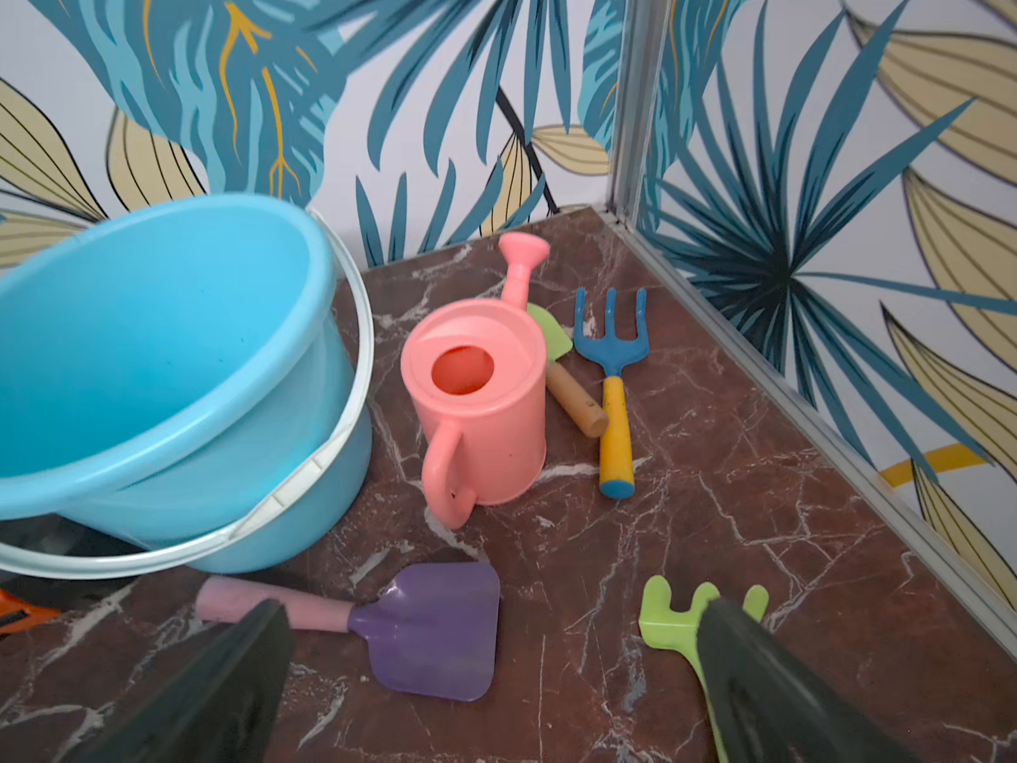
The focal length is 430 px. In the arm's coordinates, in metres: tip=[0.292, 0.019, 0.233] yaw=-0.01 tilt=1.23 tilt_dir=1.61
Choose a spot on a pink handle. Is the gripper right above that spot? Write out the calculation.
Pink handle: at (229, 597)
Spot straight below the gripper: (539, 743)
Offset right in the image ≈ -0.200 m
Offset up in the image ≈ 0.067 m
Image right, in the arm's axes = (cos(yaw), sin(yaw)) = (cos(-0.01), sin(-0.01)) = (1.000, -0.010)
Image up, in the arm's axes = (-sin(yaw), cos(yaw)) = (0.010, 1.000)
Move = offset right × image right + offset up × image up = -0.200 × (1.000, -0.010) + 0.067 × (0.010, 1.000) = (-0.199, 0.069) m
New position = tip + move = (0.292, 0.019) + (-0.199, 0.069) = (0.093, 0.088) m
Length of the move = √((-0.199)² + 0.069²) = 0.211 m
Lined up (within 0.02 m)? 0.211 ≥ 0.02, so no
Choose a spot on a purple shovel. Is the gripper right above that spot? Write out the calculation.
Purple shovel: at (428, 626)
Spot straight below the gripper: (539, 743)
Offset right in the image ≈ -0.069 m
Offset up in the image ≈ 0.054 m
Image right, in the arm's axes = (cos(yaw), sin(yaw)) = (cos(-0.01), sin(-0.01)) = (1.000, -0.010)
Image up, in the arm's axes = (-sin(yaw), cos(yaw)) = (0.010, 1.000)
Move = offset right × image right + offset up × image up = -0.069 × (1.000, -0.010) + 0.054 × (0.010, 1.000) = (-0.068, 0.055) m
New position = tip + move = (0.292, 0.019) + (-0.068, 0.055) = (0.224, 0.074) m
Length of the move = √((-0.068)² + 0.055²) = 0.087 m
Lined up (within 0.02 m)? 0.087 ≥ 0.02, so no
